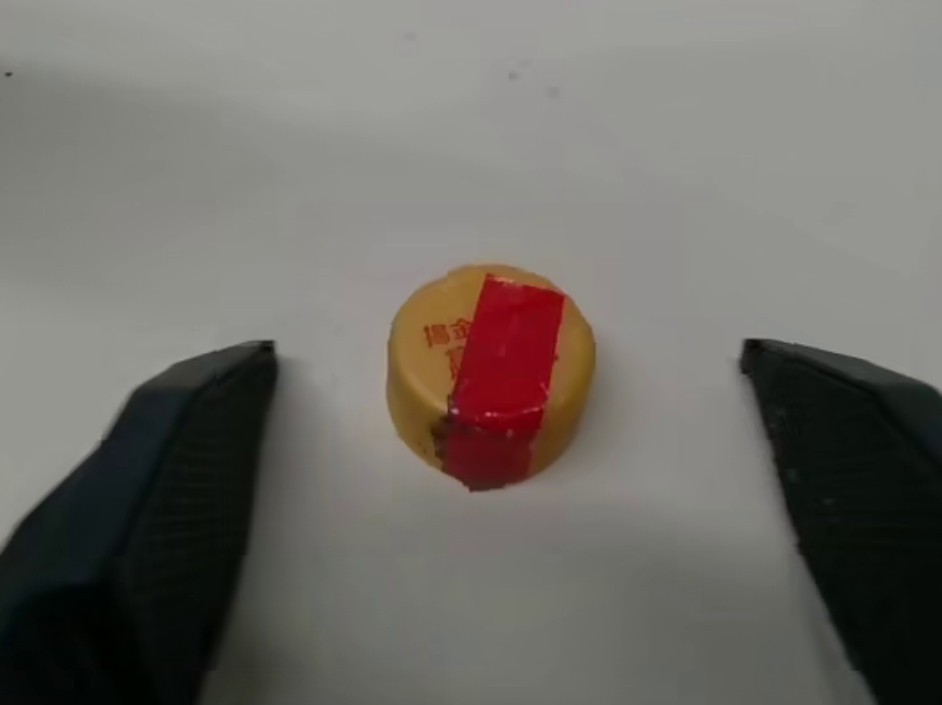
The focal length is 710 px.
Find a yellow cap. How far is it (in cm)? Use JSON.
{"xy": [489, 348], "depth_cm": 9.2}
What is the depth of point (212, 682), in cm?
8.0
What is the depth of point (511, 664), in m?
0.084
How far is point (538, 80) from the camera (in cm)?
16.6
